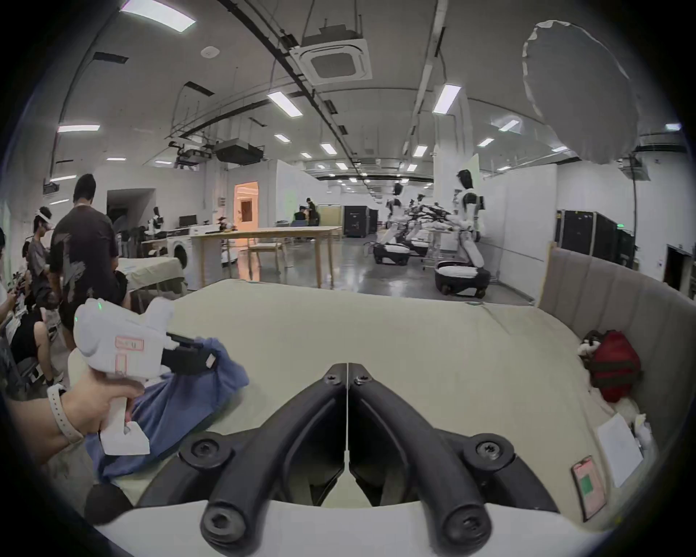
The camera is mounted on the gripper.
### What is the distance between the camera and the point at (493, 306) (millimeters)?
887 millimeters

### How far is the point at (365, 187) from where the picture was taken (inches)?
304.0 inches

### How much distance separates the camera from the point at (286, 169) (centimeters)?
665.8 centimeters

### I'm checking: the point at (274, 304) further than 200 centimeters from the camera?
no

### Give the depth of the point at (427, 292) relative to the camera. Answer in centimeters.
246.0 centimeters

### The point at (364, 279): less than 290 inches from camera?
yes

